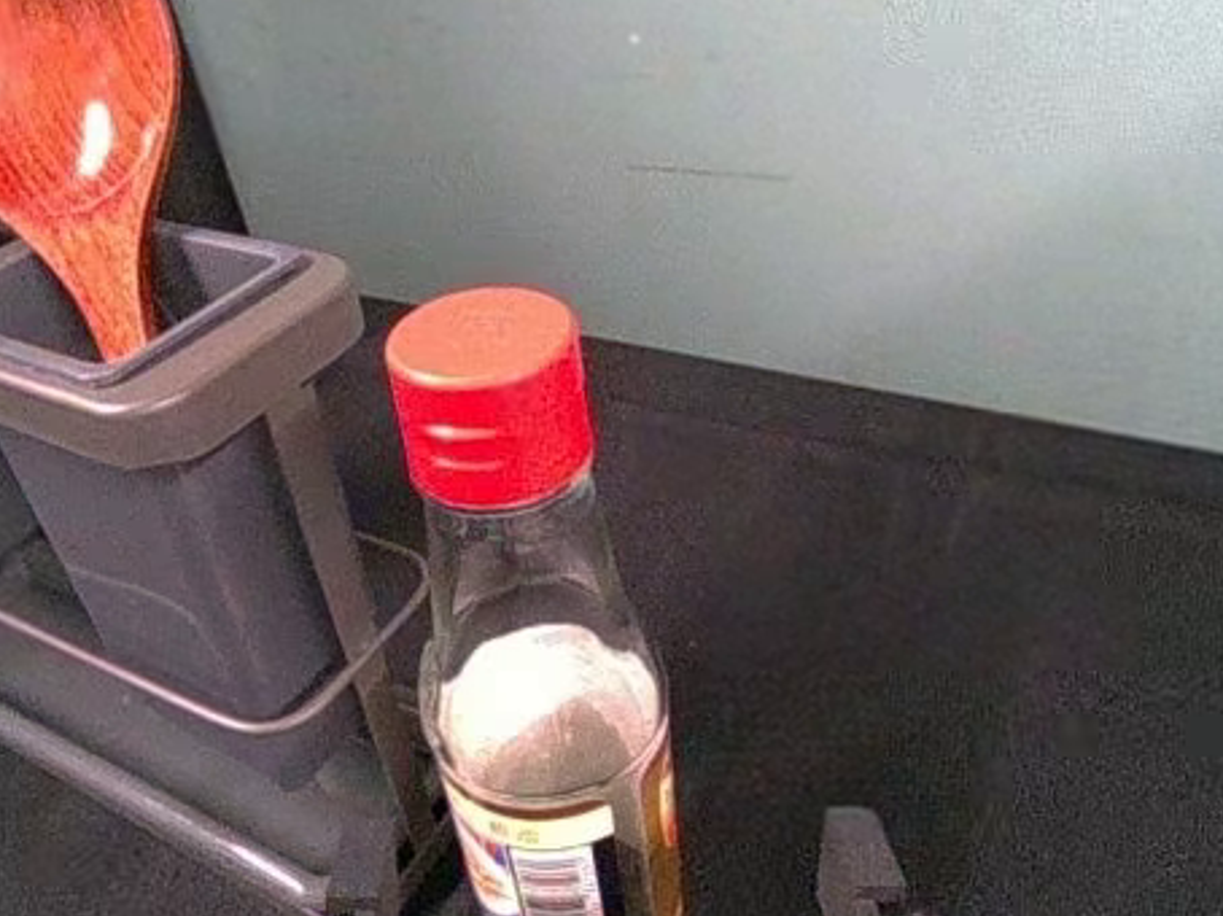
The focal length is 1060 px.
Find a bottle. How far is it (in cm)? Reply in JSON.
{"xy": [553, 779], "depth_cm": 18.8}
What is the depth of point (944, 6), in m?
0.628
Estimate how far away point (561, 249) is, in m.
0.891
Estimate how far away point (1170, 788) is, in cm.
27.5
